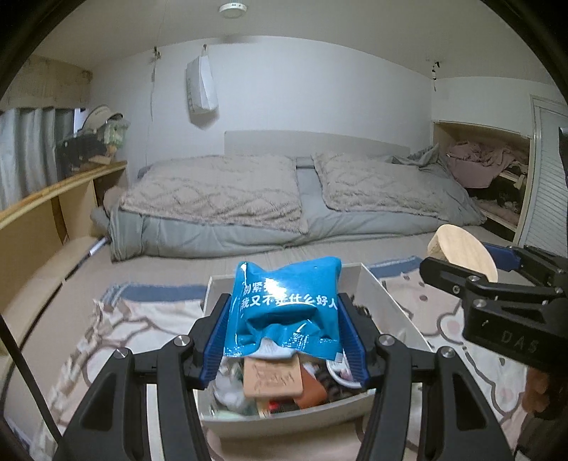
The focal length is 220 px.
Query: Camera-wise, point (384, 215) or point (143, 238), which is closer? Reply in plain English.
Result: That would be point (143, 238).
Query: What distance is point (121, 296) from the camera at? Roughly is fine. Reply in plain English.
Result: It's about 43 cm away.
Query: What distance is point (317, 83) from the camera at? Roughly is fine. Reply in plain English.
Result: 90 cm.
